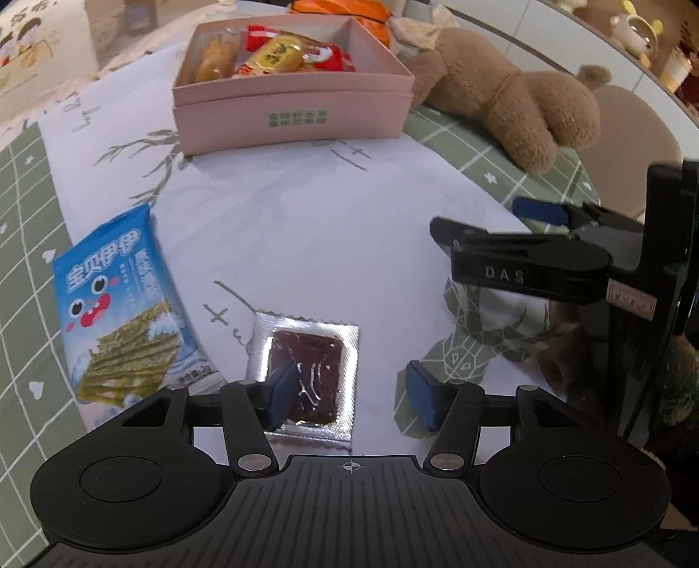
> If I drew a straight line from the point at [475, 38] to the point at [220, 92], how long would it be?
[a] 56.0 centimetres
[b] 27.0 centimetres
b
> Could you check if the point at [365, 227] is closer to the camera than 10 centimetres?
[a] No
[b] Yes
a
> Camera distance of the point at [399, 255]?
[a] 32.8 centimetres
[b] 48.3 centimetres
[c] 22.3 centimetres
c
